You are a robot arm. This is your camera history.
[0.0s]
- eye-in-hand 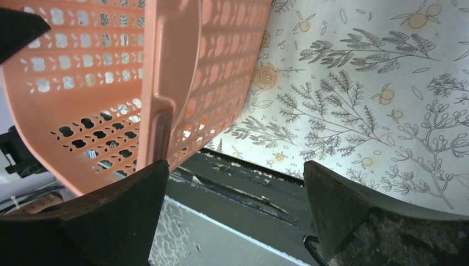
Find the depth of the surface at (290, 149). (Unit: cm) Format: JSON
{"result_cm": 28}
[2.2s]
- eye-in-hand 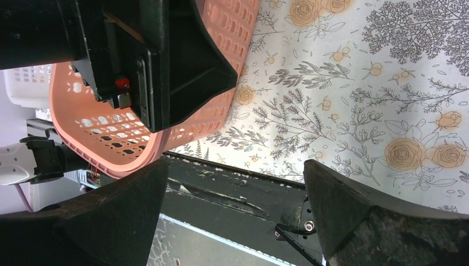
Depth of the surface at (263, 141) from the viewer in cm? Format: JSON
{"result_cm": 36}
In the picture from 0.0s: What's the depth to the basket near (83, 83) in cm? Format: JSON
{"result_cm": 27}
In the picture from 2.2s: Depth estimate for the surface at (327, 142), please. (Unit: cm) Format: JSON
{"result_cm": 32}
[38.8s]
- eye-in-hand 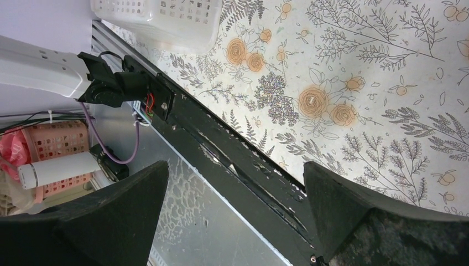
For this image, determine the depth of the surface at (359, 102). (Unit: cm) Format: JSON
{"result_cm": 28}
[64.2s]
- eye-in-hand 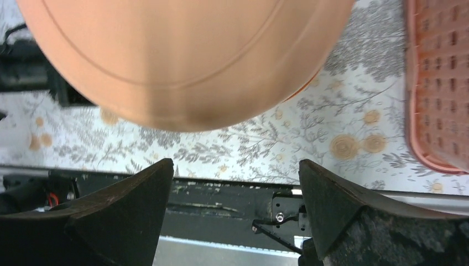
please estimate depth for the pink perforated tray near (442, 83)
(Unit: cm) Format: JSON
{"result_cm": 25}
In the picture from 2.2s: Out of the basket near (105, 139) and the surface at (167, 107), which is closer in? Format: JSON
{"result": "surface at (167, 107)"}
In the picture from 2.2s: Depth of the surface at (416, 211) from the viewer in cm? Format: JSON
{"result_cm": 7}
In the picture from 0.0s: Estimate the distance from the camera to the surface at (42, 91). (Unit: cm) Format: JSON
{"result_cm": 24}
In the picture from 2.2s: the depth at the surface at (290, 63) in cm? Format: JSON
{"result_cm": 33}
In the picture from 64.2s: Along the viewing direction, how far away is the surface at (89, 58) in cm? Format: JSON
{"result_cm": 14}
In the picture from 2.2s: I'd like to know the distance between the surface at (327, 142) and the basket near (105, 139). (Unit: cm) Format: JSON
{"result_cm": 29}
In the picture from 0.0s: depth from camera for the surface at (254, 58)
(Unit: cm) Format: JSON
{"result_cm": 25}
